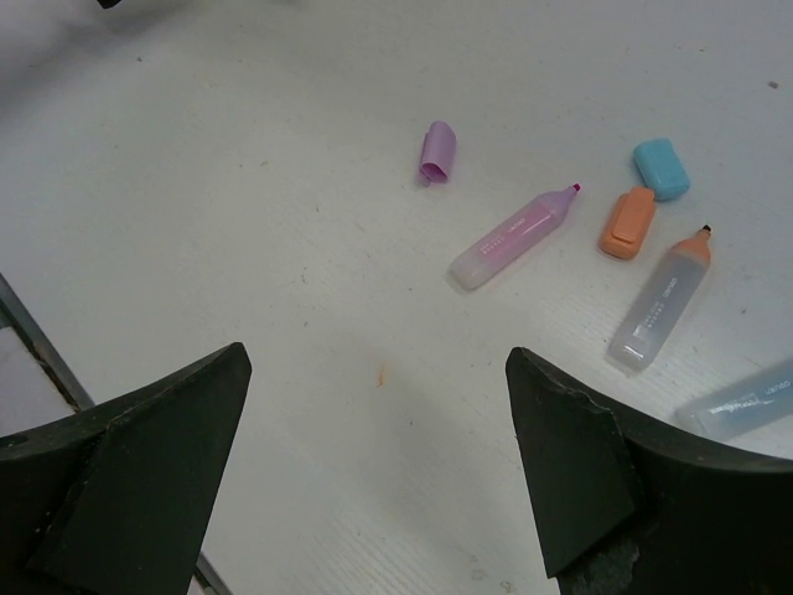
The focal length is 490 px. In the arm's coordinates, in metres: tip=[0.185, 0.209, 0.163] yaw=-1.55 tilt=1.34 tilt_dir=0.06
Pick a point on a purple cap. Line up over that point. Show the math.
Purple cap: at (439, 149)
Going straight down, the gripper lands at: (425, 443)
Offset right in the picture ≈ 0.016 m
Offset up in the picture ≈ 0.195 m
Picture right, in the arm's axes = (cos(yaw), sin(yaw)) = (cos(-1.55), sin(-1.55)) = (0.021, -1.000)
Picture up, in the arm's axes = (-sin(yaw), cos(yaw)) = (1.000, 0.021)
Move = offset right · picture right + offset up · picture up = 0.016 · (0.021, -1.000) + 0.195 · (1.000, 0.021) = (0.195, -0.012) m
Target = tip + move = (0.185, 0.209) + (0.195, -0.012) = (0.380, 0.197) m
Length of the move = √(0.195² + (-0.012)²) = 0.195 m
Lined up before moving (within 0.02 m)? 0.195 ≥ 0.02, so no
